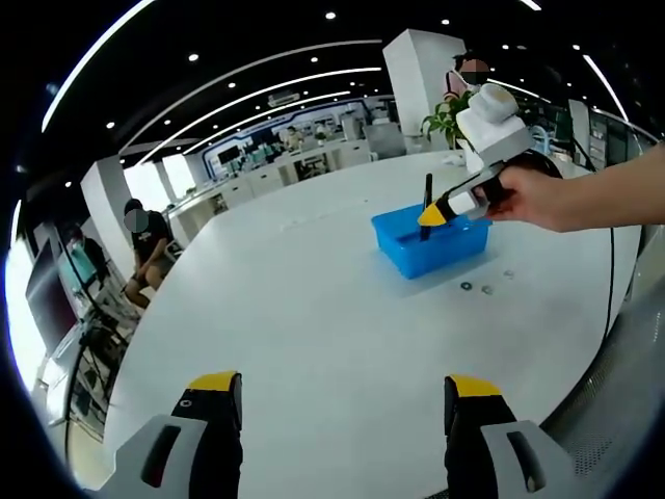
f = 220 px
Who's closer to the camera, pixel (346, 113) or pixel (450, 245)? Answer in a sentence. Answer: Pixel (450, 245) is closer to the camera.
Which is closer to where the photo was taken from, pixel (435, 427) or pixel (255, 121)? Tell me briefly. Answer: Should be pixel (435, 427).
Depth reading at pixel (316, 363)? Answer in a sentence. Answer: It's 0.227 metres away.
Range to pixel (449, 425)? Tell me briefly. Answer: 0.070 metres, roughly.
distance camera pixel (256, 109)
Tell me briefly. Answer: Approximately 4.020 metres.
